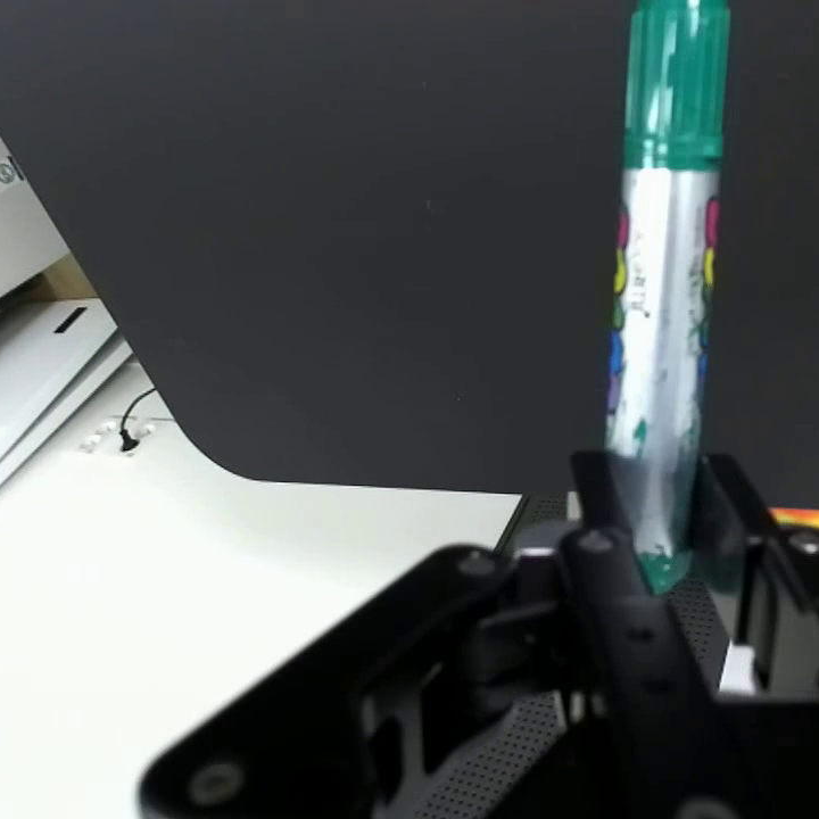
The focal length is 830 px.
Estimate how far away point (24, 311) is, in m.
1.835
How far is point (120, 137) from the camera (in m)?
0.479
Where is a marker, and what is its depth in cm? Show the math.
Location: (668, 263)
Edges: (615, 291), (710, 297)
Span in the image = √((710 - 615)² + (297 - 291)²) = 95 px
Actual span ≈ 1.8 cm
Distance from the camera = focal length × actual span / span in the image = 830 × 1.8 / 95 = 15.7 cm
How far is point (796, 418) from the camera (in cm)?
42.3
